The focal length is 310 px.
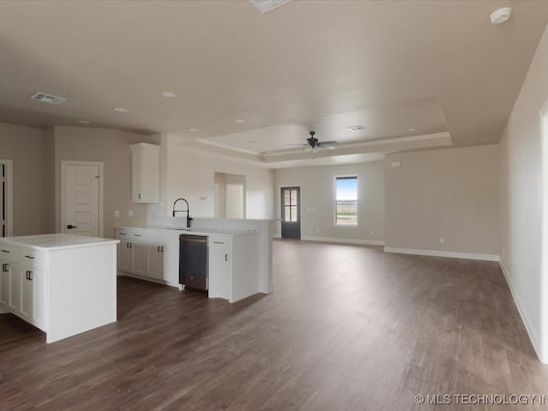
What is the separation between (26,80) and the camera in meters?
3.56

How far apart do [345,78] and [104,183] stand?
15.3ft

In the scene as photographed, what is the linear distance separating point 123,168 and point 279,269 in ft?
11.9

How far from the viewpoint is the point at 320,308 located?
3.90 meters

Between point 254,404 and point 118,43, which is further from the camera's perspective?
point 118,43

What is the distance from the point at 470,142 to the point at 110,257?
7.10m

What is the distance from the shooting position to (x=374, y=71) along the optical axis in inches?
127

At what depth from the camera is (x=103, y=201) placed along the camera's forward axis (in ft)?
18.7

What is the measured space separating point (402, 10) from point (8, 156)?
254 inches

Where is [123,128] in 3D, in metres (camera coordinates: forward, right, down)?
(5.79, -2.79, -1.43)

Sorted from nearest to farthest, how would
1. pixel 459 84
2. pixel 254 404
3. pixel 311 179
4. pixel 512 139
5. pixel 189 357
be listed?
pixel 254 404
pixel 189 357
pixel 459 84
pixel 512 139
pixel 311 179

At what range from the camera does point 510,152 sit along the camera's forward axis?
447 cm

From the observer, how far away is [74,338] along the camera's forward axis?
10.2 ft

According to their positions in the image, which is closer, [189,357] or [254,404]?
[254,404]

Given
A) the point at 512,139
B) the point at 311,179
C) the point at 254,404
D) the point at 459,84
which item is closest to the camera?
the point at 254,404

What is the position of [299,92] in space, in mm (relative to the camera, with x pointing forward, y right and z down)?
(3876, 320, -1427)

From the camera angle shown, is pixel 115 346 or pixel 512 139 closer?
pixel 115 346

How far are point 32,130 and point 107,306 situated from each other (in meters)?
4.22

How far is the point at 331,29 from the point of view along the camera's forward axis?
242 centimetres

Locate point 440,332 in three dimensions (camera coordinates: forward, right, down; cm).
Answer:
(313, 173, 132)

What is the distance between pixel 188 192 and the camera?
8.41 m

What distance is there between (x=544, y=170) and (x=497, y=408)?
186cm

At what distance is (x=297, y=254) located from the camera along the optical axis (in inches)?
316
